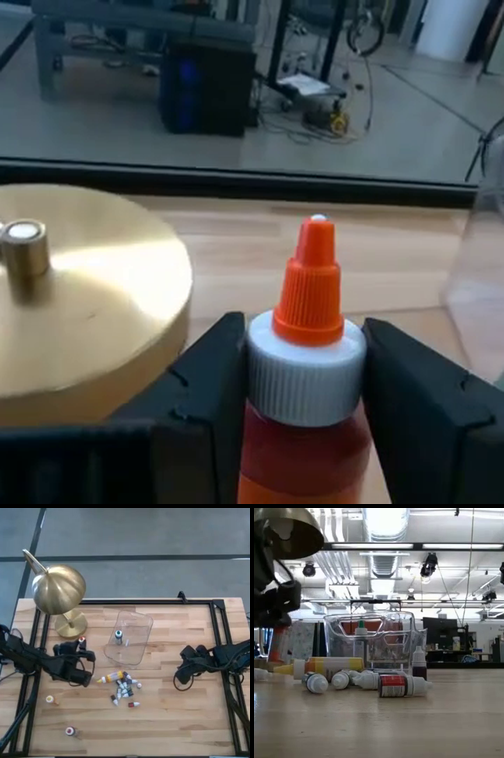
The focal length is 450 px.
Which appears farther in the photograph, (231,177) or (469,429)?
(231,177)

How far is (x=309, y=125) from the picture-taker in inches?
117.78

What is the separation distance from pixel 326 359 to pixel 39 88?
3073 mm

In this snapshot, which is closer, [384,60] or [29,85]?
[29,85]

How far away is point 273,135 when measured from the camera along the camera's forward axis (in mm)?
2771

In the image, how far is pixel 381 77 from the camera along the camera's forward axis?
12.698 feet

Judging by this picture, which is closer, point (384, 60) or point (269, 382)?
point (269, 382)

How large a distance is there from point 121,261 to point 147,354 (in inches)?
2.37

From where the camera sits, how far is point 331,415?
9.1cm

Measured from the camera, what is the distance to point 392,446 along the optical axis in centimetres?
8.4

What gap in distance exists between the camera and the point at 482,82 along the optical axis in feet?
12.664

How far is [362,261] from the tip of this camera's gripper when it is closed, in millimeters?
230

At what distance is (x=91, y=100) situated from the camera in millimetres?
2708

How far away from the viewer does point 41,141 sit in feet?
7.199

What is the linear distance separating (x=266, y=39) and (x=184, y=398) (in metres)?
3.297

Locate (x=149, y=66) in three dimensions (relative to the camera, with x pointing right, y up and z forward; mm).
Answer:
(-685, 1238, 3051)

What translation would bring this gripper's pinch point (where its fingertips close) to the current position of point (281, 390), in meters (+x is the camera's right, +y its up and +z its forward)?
(-0.008, -0.007, -0.019)

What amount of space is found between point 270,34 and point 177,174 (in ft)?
9.895

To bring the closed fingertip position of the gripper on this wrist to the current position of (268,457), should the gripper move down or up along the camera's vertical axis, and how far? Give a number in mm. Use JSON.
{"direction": "down", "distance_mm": 23}

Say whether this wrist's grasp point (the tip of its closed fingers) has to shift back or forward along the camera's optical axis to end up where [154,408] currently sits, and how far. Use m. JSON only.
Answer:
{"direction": "back", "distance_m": 0.047}

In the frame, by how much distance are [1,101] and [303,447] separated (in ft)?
9.468

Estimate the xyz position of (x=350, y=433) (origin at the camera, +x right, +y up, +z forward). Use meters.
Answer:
(0.021, -0.038, 0.095)

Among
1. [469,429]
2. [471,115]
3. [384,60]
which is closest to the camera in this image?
[469,429]

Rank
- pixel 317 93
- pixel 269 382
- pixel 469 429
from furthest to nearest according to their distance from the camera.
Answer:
pixel 317 93 > pixel 269 382 > pixel 469 429

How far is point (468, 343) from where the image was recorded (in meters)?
0.271

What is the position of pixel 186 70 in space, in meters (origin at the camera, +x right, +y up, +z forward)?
(-0.339, 0.948, 2.387)

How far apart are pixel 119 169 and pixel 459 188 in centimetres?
31.2
